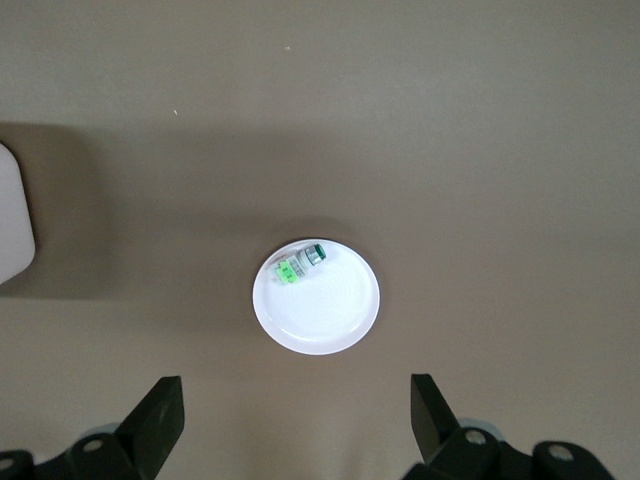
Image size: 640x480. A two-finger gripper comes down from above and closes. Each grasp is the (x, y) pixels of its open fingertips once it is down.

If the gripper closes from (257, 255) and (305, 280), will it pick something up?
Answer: Yes

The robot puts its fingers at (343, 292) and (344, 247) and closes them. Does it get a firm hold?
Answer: No

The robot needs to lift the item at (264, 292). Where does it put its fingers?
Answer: [[250, 276], [310, 273]]

